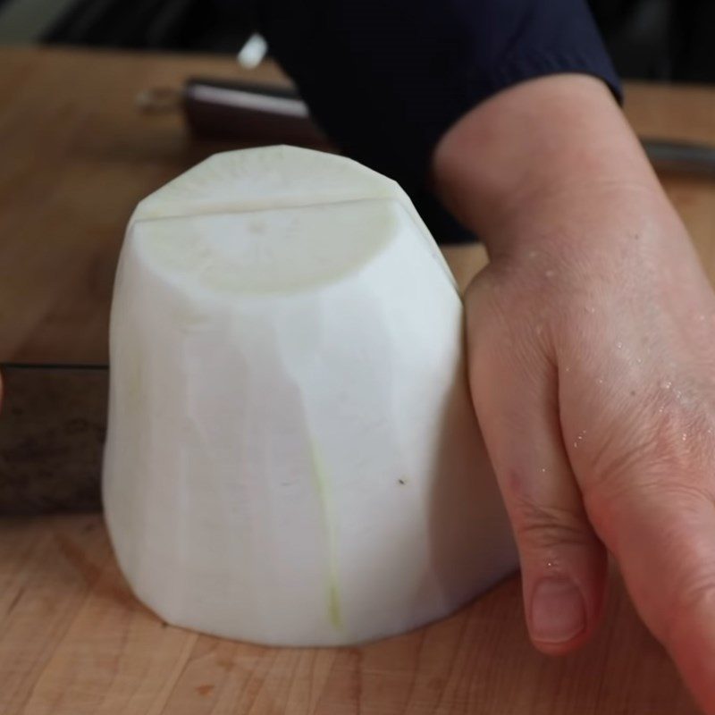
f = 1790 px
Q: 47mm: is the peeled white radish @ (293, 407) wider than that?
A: Yes
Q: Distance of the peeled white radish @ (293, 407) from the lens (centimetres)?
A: The distance between the lens and the peeled white radish @ (293, 407) is 44.4cm.
